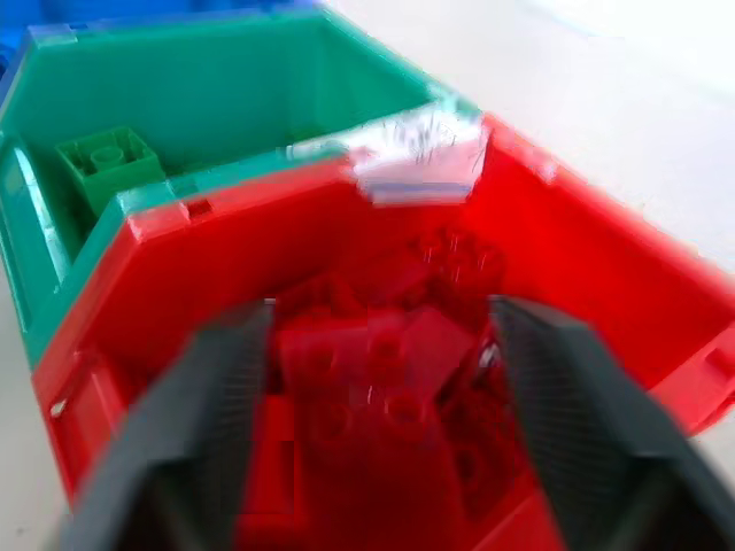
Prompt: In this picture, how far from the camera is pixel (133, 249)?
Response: 10.9 cm

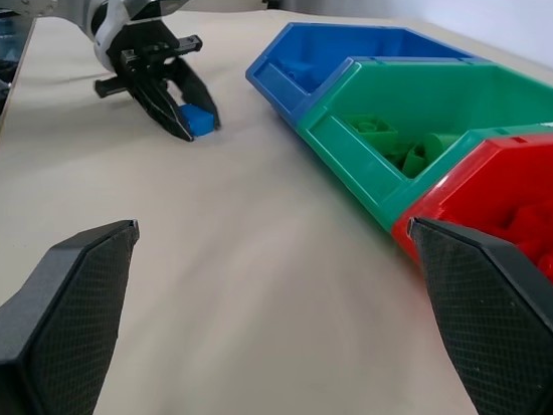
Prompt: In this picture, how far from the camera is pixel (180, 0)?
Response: 28.1 cm

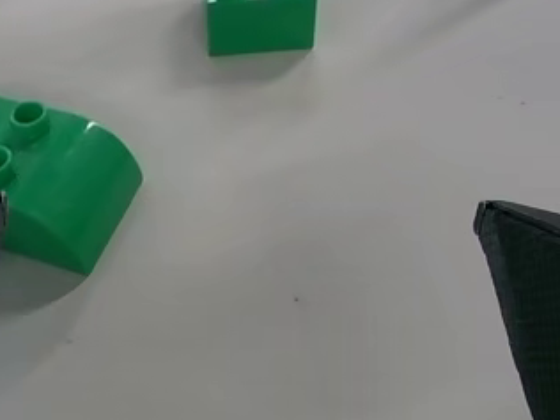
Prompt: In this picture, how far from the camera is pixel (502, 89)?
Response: 18.5 cm

